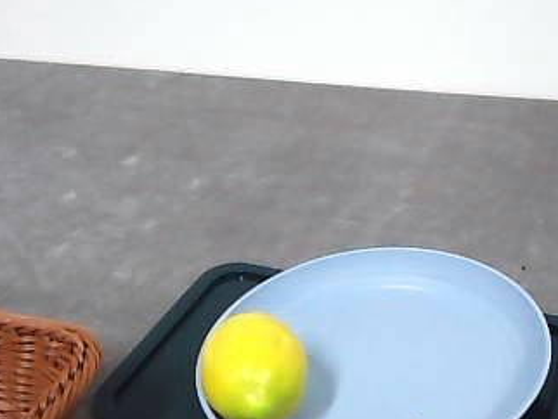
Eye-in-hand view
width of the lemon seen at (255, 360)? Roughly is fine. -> 61 millimetres
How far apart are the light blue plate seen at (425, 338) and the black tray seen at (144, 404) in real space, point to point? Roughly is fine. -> 169 millimetres
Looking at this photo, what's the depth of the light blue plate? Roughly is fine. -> 475 millimetres
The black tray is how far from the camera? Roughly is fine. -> 451 millimetres
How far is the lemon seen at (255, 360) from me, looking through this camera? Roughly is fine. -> 396 millimetres
